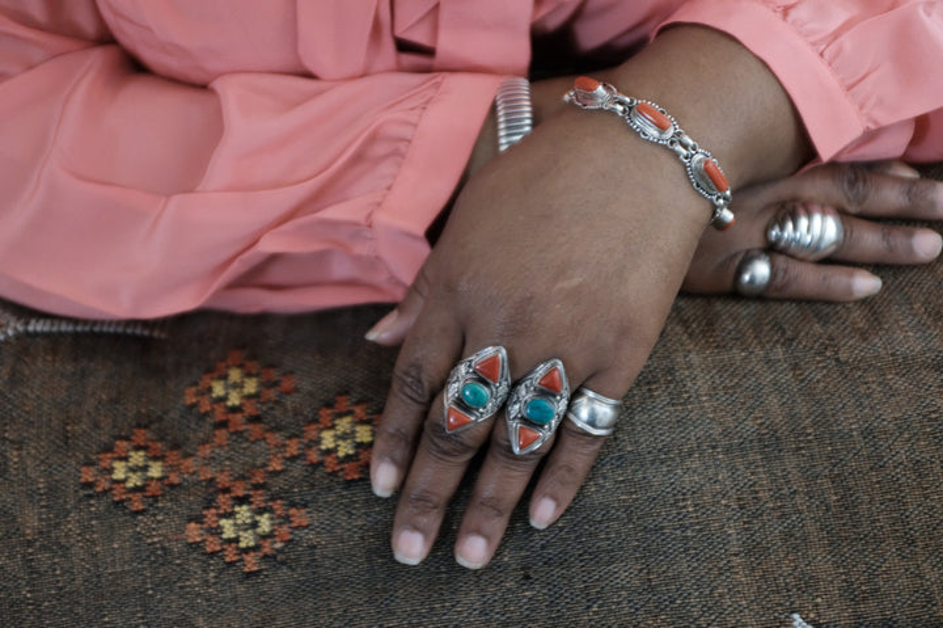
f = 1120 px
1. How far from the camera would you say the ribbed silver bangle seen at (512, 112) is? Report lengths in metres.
0.422 metres, roughly.
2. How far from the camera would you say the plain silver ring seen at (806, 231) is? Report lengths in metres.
0.427 metres, roughly.
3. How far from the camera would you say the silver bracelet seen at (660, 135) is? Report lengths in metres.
0.395 metres, roughly.
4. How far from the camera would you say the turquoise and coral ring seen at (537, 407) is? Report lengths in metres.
0.371 metres, roughly.
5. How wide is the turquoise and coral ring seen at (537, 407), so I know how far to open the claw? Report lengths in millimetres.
The turquoise and coral ring seen at (537, 407): about 19 millimetres.
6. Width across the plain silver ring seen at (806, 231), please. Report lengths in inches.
About 0.8 inches.
